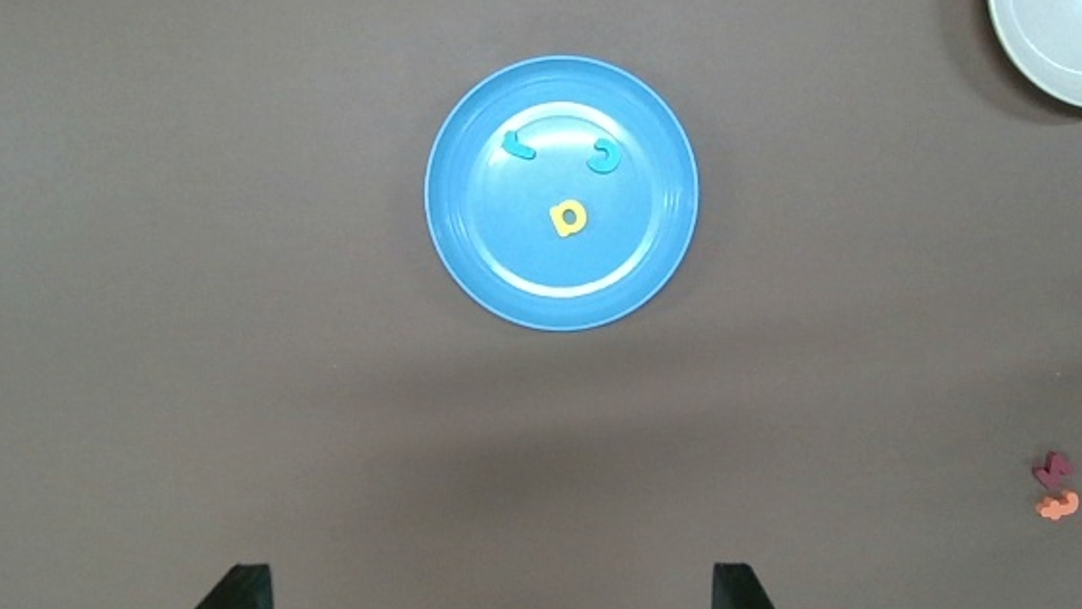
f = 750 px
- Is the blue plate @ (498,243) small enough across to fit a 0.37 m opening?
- yes
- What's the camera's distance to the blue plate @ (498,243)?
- ~0.561 m
